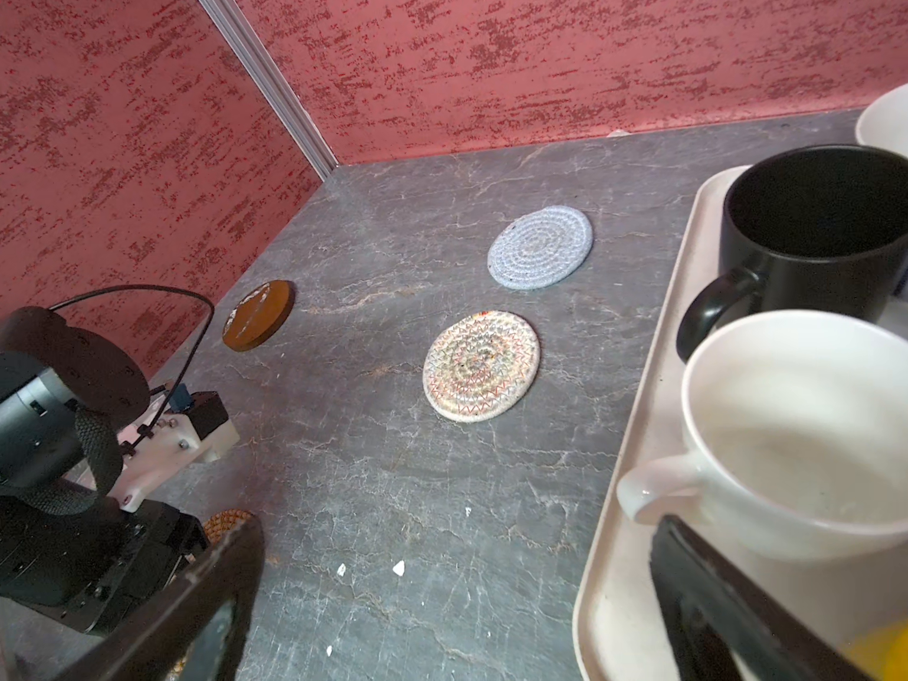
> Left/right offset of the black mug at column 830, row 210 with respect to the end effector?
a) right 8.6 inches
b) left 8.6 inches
a) right 8.6 inches
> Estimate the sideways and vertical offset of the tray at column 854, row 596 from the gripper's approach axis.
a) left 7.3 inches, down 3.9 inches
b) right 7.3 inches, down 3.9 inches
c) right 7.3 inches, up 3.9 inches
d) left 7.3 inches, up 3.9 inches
b) right 7.3 inches, down 3.9 inches
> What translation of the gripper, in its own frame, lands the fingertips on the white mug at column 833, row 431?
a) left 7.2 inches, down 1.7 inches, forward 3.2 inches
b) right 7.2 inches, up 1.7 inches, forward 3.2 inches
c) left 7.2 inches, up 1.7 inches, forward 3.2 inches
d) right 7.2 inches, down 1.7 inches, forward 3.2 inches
d) right 7.2 inches, down 1.7 inches, forward 3.2 inches
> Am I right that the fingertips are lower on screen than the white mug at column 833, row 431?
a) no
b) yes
b) yes
